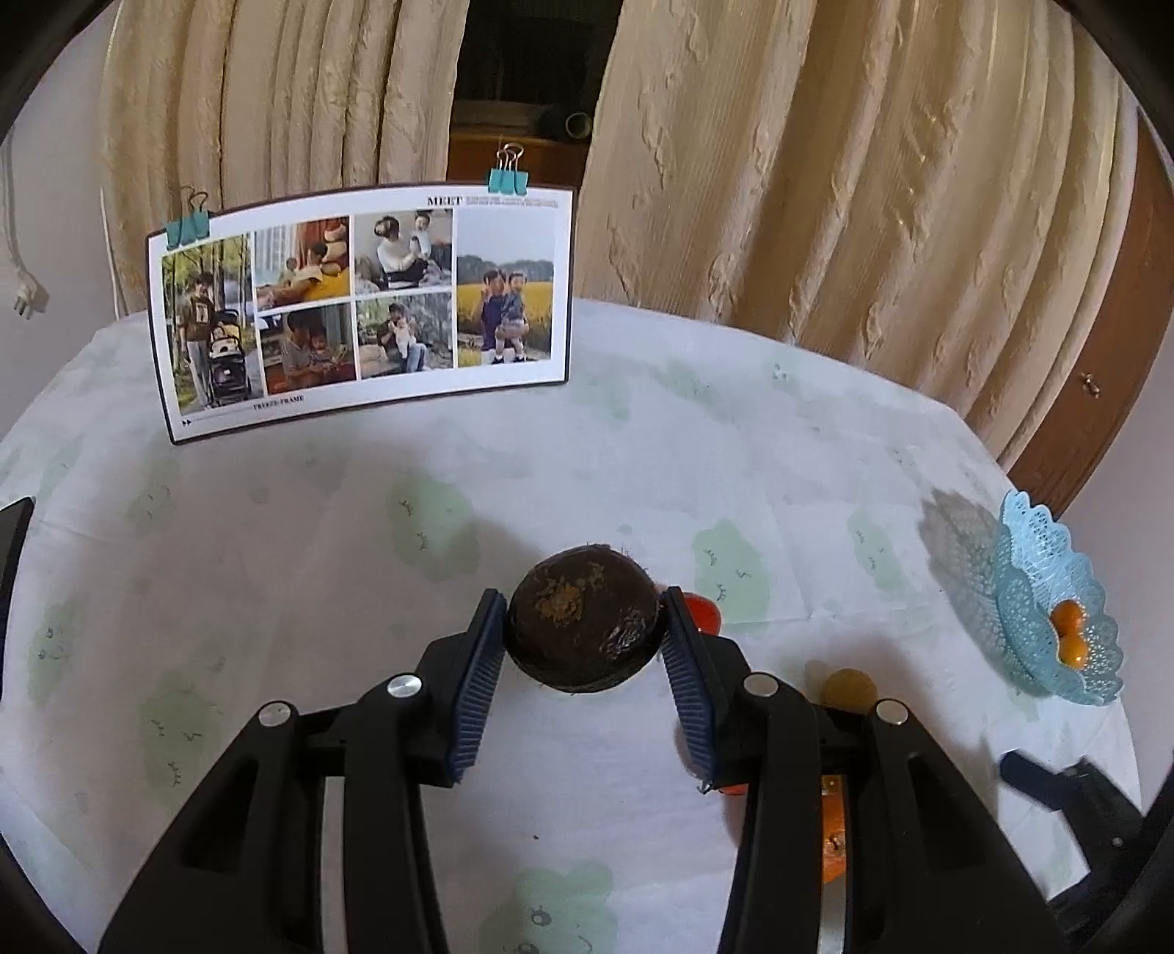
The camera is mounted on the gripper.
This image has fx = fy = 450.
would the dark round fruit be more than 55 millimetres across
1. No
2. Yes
1
